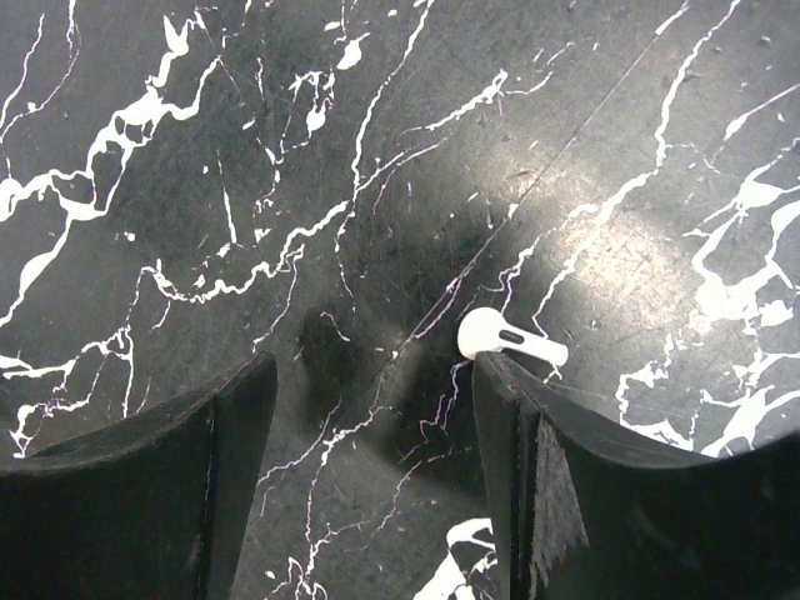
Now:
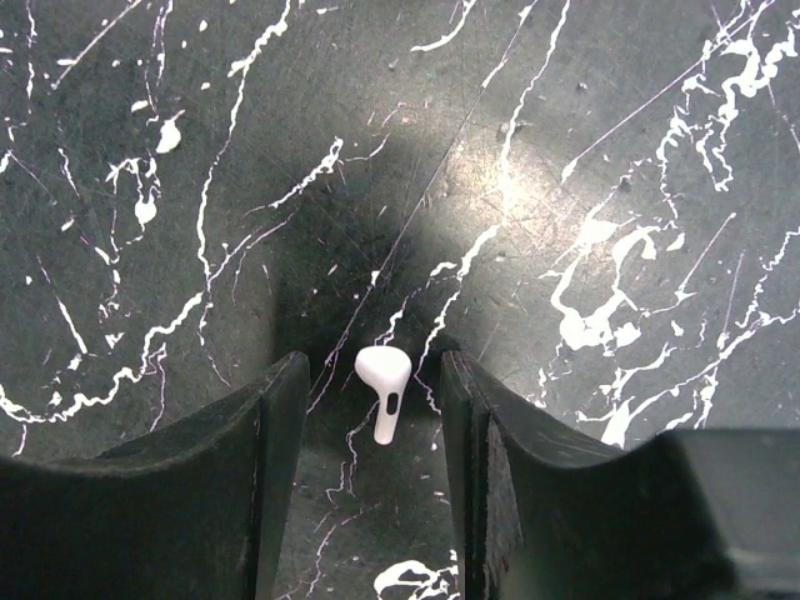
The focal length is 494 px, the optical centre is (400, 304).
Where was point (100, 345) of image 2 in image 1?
[248, 238]
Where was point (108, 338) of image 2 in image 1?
[256, 232]
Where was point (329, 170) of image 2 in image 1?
[488, 100]
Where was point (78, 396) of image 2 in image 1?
[218, 282]
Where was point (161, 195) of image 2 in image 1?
[332, 107]
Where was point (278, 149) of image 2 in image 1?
[445, 76]
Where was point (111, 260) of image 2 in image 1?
[276, 161]
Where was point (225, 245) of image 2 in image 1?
[378, 160]
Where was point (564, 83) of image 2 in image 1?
[745, 35]
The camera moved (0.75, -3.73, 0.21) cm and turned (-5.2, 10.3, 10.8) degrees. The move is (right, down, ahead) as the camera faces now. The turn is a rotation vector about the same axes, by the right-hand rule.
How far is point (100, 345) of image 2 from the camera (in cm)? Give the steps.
Same point in image 1: (248, 238)
Lens distortion: small
Without the rotation = (248, 238) rotated by (5.2, -10.3, -10.8) degrees = (126, 226)
Parallax in y = 226 - 345 = -119 px
Pixels from centre = 226 - 304 = -78 px
Depth = (focal length · move down - pixels from centre · move ahead) / parallax = (494 · (-3.73) - (-78) · 0.21) / (-119) = (-1842.62 - (-16.38)) / (-119) = -1826.24 / (-119) = 15.3 cm
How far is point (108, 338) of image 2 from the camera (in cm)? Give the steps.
Same point in image 1: (256, 232)
Lens distortion: small
Without the rotation = (256, 232) rotated by (5.2, -10.3, -10.8) degrees = (134, 218)
Parallax in y = 218 - 338 = -120 px
Pixels from centre = 218 - 304 = -86 px
Depth = (focal length · move down - pixels from centre · move ahead) / parallax = (494 · (-3.73) - (-86) · 0.21) / (-120) = (-1842.62 - (-18.06)) / (-120) = -1824.56 / (-120) = 15.2 cm
